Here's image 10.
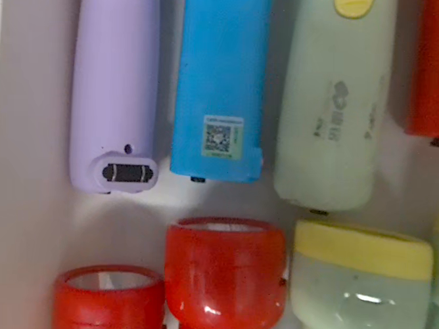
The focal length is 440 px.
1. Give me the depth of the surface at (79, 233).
Around 7.6 inches
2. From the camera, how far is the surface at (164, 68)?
Around 7.5 inches
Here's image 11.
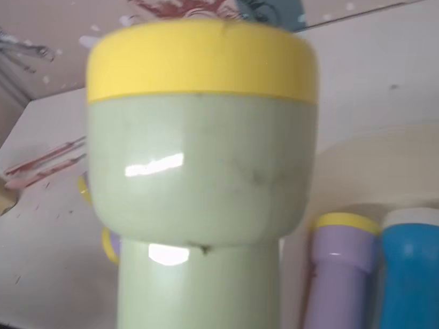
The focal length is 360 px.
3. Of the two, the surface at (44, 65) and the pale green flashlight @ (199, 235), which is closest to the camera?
The pale green flashlight @ (199, 235)
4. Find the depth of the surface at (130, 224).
Around 2.6 inches
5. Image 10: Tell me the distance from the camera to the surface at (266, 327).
Around 6.5 inches
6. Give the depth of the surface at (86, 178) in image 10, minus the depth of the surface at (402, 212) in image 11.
-2.7 inches
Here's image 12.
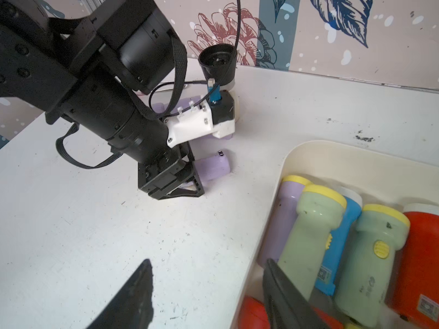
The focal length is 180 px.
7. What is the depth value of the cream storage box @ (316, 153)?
Around 10.3 inches
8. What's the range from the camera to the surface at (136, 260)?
Around 10.8 inches
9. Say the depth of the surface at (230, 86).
Around 12.5 inches
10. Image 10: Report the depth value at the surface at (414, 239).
Around 6.4 inches
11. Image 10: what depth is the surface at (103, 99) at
Around 6.8 inches
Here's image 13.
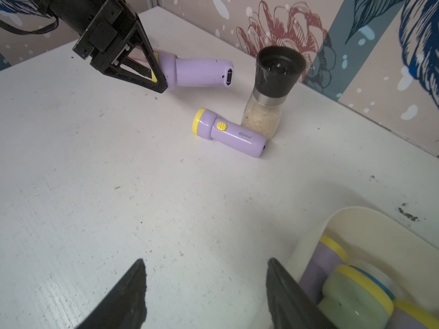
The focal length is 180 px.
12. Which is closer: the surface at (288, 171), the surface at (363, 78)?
The surface at (288, 171)
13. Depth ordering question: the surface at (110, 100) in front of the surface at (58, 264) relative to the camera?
No
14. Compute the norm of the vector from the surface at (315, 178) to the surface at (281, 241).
Around 4.6 inches
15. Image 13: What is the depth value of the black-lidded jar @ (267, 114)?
Around 11.4 inches
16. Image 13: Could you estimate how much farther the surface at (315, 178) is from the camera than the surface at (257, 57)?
Around 2.8 inches
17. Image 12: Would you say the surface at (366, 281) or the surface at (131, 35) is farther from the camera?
The surface at (366, 281)
